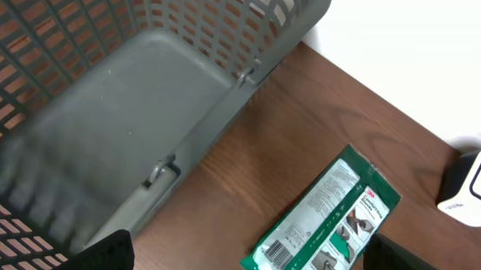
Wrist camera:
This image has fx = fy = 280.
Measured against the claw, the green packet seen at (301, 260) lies right.
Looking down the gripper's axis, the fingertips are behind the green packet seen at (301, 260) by 23.7 centimetres.
